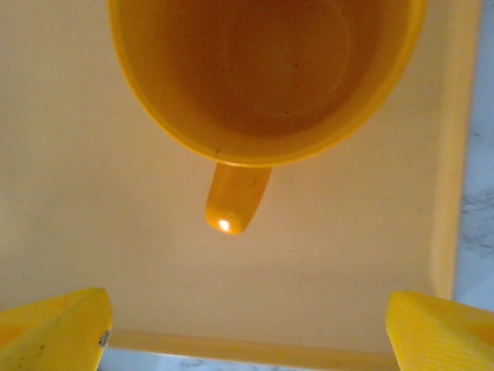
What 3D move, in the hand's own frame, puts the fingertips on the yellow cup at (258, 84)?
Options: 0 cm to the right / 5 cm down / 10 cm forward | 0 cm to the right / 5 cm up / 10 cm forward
0 cm to the right / 5 cm up / 10 cm forward
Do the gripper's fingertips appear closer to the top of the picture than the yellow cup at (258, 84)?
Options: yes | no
no
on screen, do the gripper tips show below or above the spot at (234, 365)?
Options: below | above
above
